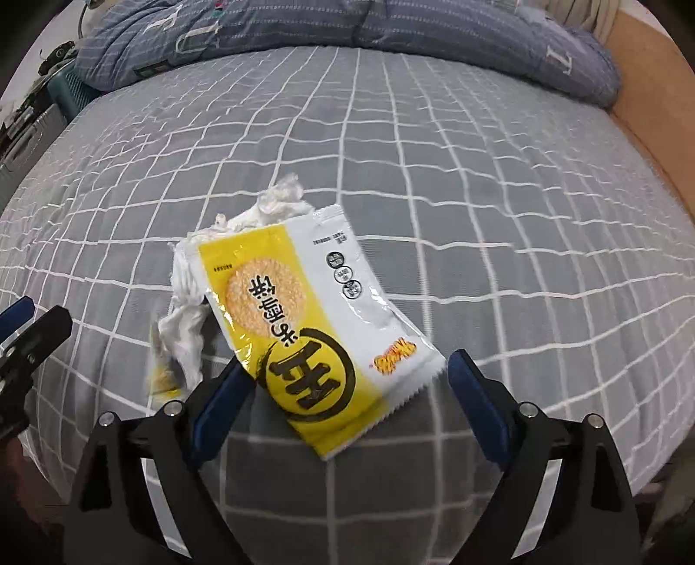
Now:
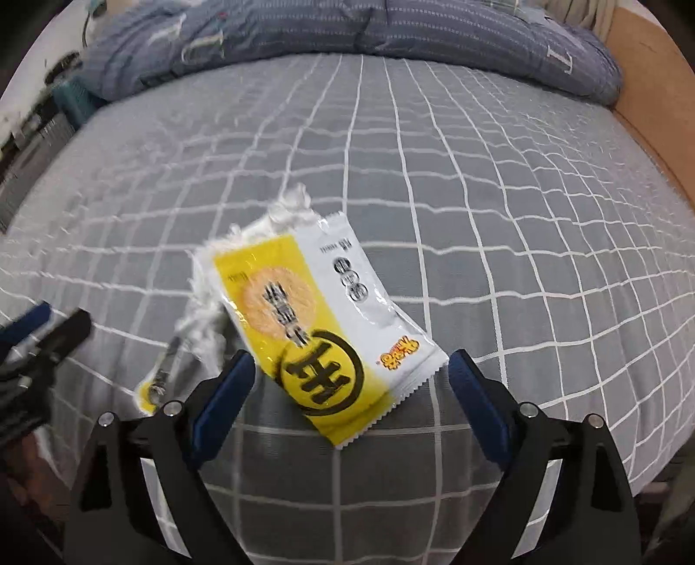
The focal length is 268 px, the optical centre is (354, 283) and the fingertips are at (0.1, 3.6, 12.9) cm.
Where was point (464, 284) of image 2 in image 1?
[465, 282]
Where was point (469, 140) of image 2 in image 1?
[468, 134]
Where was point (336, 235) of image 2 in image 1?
[330, 228]
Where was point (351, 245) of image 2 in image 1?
[345, 239]
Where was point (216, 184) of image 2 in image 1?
[204, 173]
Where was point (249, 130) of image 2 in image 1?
[241, 120]
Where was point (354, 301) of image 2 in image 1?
[347, 298]
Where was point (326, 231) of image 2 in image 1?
[320, 223]
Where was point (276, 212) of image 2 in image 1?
[266, 202]
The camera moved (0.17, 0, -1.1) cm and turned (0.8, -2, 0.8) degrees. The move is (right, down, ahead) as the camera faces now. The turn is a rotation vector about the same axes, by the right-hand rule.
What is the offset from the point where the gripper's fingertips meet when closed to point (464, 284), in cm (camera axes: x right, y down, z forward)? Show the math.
Same point in image 1: (465, 282)
Lens distortion: small
Corrected for the turn = (465, 282) rotated by (-0.8, 2, -0.8) degrees = (476, 284)
Shift in x = 476 − 464 = 12 px
Pixels from centre = 476 − 354 = 122 px
Depth = (focal length × move right − pixels from centre × move ahead) / shift = (268 × 0.17 − 122 × (-1.1)) / 12 = (45.56 − (-134.2)) / 12 = 179.76 / 12 = 15.0 cm
Right of the camera ≈ 6.6 cm
Down from the camera ≈ 0.1 cm
From the fingertips = (right, down, depth) − fingertips = (6.6, 0.1, 15.0) − (0.1, 3.6, 12.9) = (6.5, -3.5, 2.1) cm
If I closed now, would that point be between the fingertips? no
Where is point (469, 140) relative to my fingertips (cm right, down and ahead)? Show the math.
Same point in image 1: (468, 134)
Lens distortion: too large to triangulate
Depth ≈ 24.5 cm
Right of the camera ≈ 12.7 cm
Down from the camera ≈ -15.7 cm
From the fingertips = (right, down, depth) − fingertips = (12.7, -15.7, 24.5) − (0.1, 3.6, 12.9) = (12.6, -19.3, 11.6) cm
If I closed now, would that point be between the fingertips? no
